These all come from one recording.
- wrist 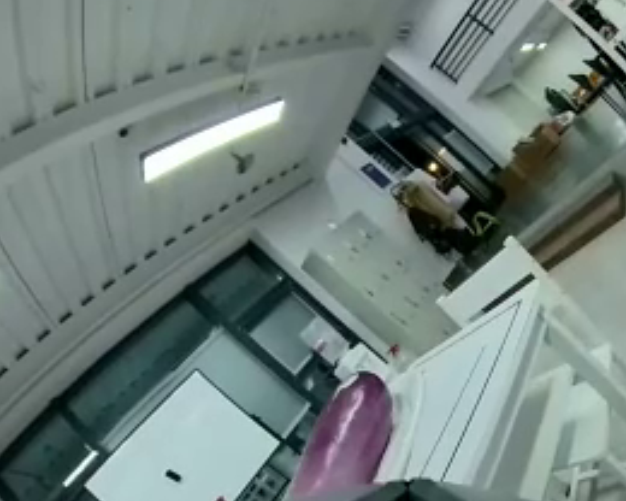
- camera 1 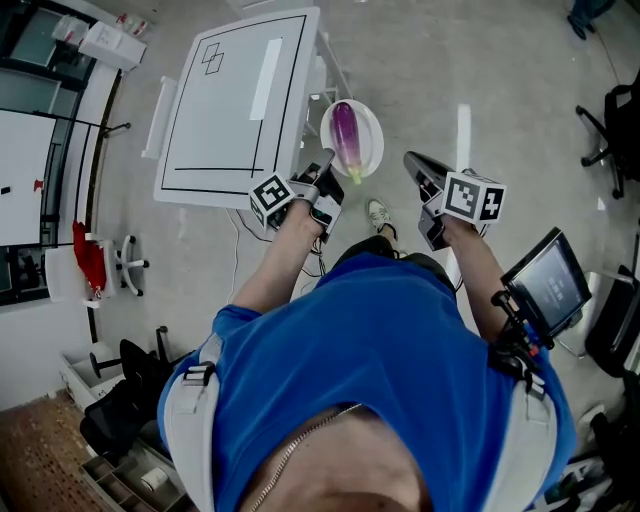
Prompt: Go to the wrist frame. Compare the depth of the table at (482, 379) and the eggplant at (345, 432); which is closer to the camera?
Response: the eggplant

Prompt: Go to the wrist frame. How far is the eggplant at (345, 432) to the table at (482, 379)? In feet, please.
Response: ~1.6ft

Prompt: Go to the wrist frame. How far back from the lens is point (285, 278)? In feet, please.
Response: ~14.3ft

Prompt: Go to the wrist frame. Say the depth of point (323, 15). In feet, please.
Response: ~9.5ft

